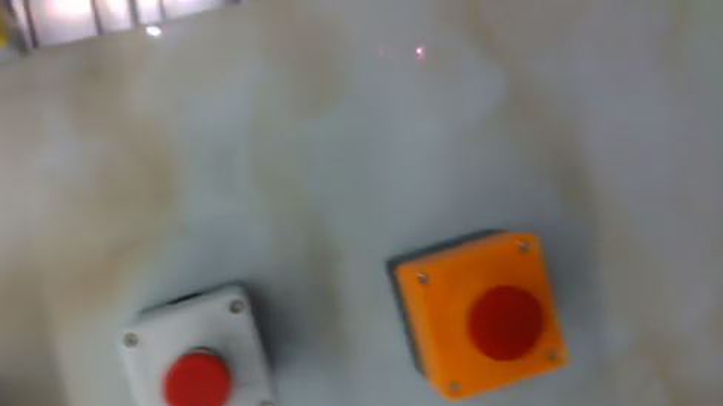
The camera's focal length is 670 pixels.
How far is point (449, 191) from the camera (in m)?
0.43
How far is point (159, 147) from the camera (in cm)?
41.4
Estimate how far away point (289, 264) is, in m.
0.43
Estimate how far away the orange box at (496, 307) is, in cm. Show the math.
Physical span ≈ 8.4 cm
Edge pixels: (407, 333), (550, 292)
Span in pixels = sqrt((550 - 407)^2 + (333 - 292)^2) = 149 px
Depth = focal length * physical span / span in pixels = 670 * 8.4 / 149 = 37.8 cm
